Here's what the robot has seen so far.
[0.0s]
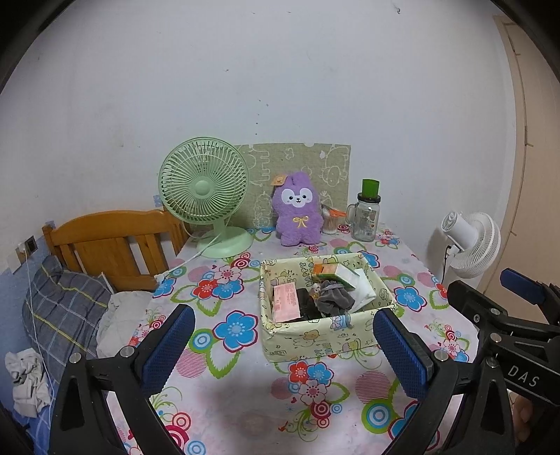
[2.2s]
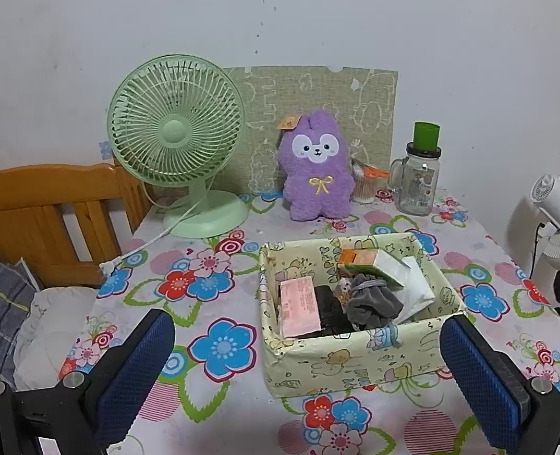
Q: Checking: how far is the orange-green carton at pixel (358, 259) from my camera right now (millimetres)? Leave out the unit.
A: 344
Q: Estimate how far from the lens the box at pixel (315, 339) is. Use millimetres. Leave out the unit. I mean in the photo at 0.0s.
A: 271
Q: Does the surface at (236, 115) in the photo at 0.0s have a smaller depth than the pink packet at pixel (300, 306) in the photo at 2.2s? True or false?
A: False
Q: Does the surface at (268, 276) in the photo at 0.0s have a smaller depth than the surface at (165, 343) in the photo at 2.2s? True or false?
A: False
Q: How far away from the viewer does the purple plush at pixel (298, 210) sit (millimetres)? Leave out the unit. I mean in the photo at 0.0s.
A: 606
